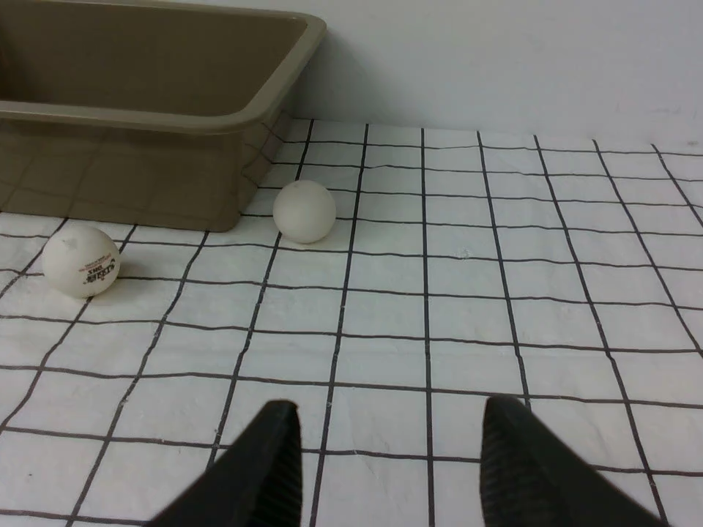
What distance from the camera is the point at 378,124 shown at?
0.591 meters

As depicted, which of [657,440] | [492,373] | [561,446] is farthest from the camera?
[492,373]

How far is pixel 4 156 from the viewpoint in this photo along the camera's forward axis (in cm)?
42.1

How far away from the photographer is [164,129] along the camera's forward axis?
14.56 inches

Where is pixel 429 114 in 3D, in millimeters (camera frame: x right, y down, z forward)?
(68, -130, 582)

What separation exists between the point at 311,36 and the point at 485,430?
0.441 metres

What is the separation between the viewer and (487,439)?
11.1cm

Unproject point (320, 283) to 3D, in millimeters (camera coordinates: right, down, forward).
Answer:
(-19, 12, 399)

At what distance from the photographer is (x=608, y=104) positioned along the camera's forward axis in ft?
1.808

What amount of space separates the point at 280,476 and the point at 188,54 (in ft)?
1.734

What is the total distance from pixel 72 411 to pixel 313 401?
112mm

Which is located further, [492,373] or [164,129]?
[164,129]

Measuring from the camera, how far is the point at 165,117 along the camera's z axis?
14.77 inches

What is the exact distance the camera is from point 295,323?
0.369 m

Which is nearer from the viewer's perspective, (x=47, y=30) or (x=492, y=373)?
(x=492, y=373)

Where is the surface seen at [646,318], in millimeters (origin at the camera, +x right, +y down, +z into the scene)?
(168, 31, 374)

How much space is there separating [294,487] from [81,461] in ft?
0.721

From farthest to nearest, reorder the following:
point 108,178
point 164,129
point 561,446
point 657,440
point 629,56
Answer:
point 629,56
point 108,178
point 164,129
point 657,440
point 561,446

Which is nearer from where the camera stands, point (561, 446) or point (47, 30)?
point (561, 446)

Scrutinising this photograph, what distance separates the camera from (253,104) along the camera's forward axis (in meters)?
0.392

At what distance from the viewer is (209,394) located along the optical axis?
325 millimetres

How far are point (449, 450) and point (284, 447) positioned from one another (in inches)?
8.37

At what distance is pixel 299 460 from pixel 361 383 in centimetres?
22.4
